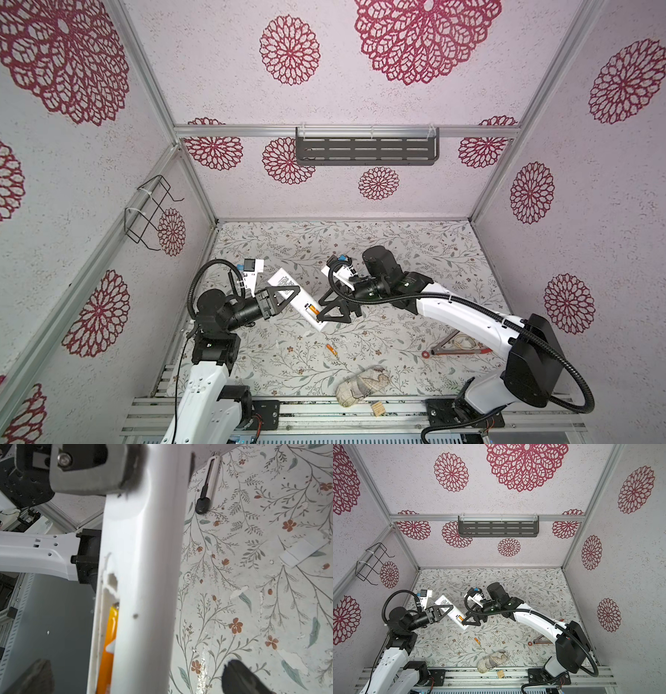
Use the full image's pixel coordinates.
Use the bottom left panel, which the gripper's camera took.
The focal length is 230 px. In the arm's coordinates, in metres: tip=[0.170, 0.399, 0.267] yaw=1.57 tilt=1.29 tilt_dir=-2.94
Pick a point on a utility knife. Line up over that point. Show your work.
Utility knife: at (208, 484)
Where the gripper would land: (135, 672)
Offset right in the picture ≈ 0.030 m
Offset up in the picture ≈ 0.380 m
Picture right, in the arm's axes = (cos(yaw), sin(yaw)) = (cos(1.57), sin(1.57)) = (0.001, 1.000)
Picture up, in the arm's axes = (-sin(yaw), cos(yaw)) = (-1.000, 0.001)
Move = offset right × picture right + offset up × picture up = 0.030 × (0.001, 1.000) + 0.380 × (-1.000, 0.001) = (-0.380, 0.030) m
Target = tip + move = (0.170, 0.399) + (-0.380, 0.030) = (-0.210, 0.429) m
Distance to move = √((-0.380)² + 0.030²) = 0.381 m
Lined up already (within 0.02 m)? 0.381 ≥ 0.02, so no
